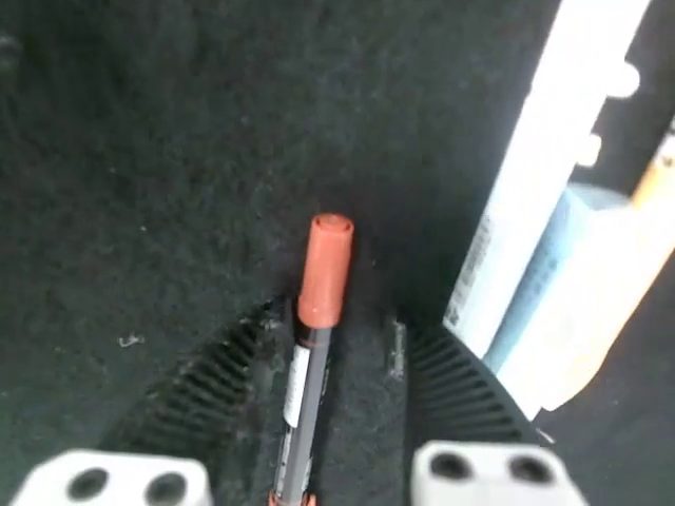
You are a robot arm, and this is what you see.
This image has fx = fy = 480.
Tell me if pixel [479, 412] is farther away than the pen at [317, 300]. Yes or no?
No
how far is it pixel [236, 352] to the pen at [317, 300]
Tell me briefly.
Just about 2.4 cm.
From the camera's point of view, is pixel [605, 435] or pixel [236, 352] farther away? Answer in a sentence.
It's pixel [605, 435].
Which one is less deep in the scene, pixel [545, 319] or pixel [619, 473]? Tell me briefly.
Pixel [545, 319], by the look of it.
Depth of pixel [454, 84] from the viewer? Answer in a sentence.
I'd say 9.6 cm.
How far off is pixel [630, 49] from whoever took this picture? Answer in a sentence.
That's 9.2 cm.
